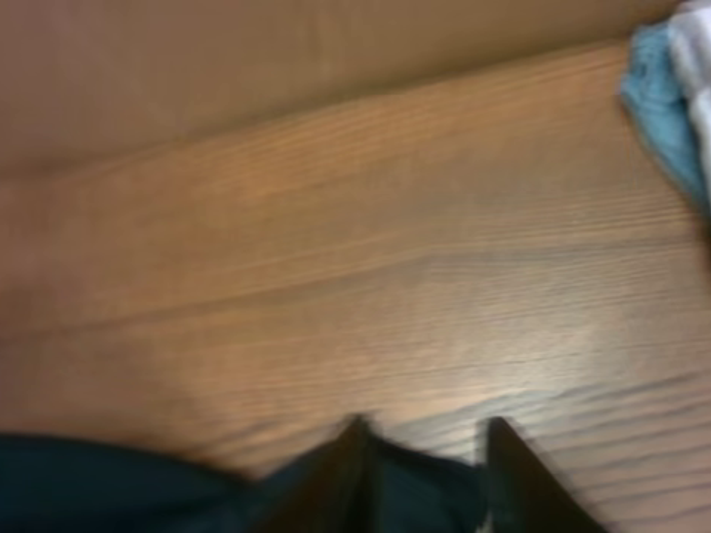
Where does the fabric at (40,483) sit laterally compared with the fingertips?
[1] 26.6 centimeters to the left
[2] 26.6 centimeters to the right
1
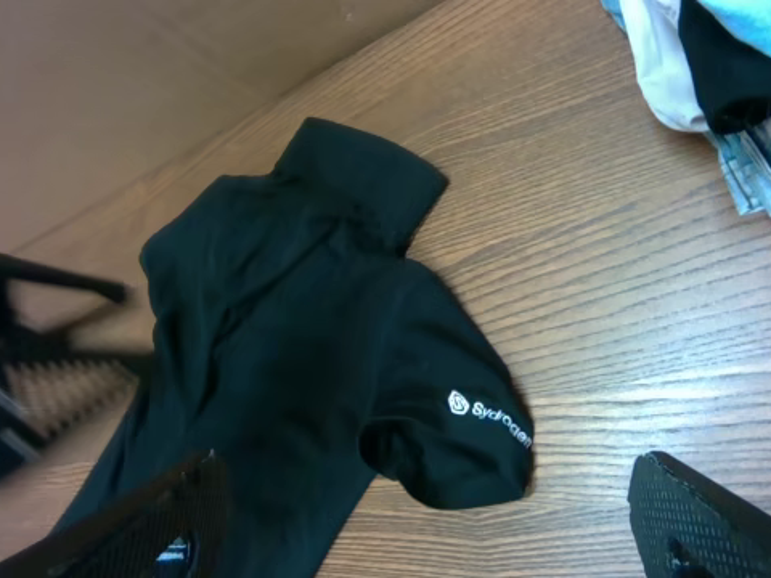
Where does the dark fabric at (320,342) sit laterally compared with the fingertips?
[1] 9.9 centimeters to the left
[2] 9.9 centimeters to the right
1
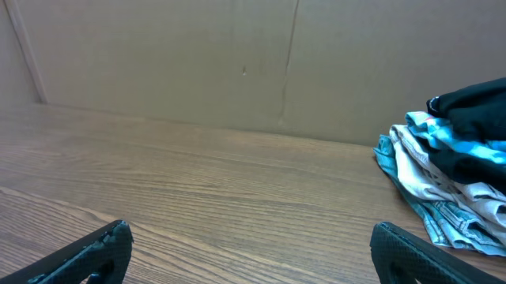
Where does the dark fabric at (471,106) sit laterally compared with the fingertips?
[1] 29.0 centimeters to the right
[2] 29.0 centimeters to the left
1
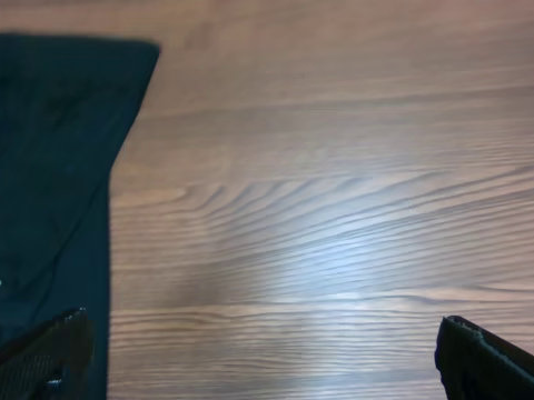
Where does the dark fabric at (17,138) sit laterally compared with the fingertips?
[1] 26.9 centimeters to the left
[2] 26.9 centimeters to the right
1
